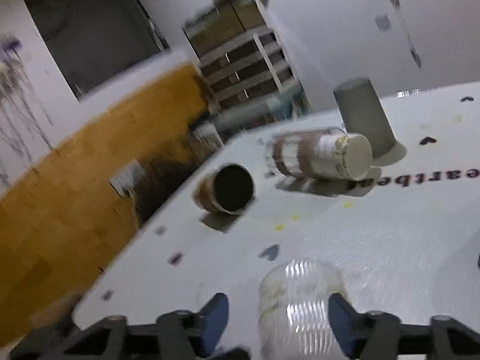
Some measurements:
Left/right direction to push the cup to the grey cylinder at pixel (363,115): right.
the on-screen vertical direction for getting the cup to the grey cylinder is up
